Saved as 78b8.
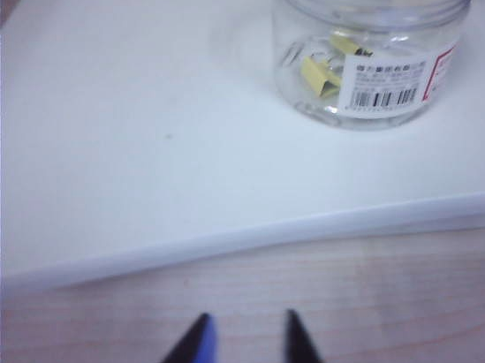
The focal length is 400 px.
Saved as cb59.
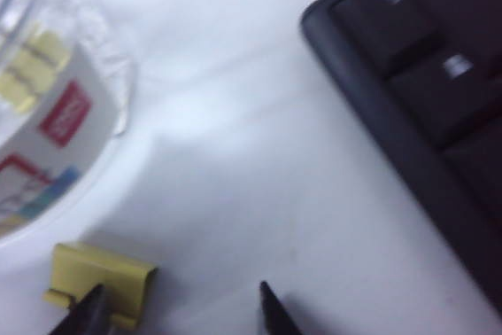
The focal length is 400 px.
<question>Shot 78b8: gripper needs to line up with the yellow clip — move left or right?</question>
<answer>Right.</answer>
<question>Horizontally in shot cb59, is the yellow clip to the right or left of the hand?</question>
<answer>Left.</answer>
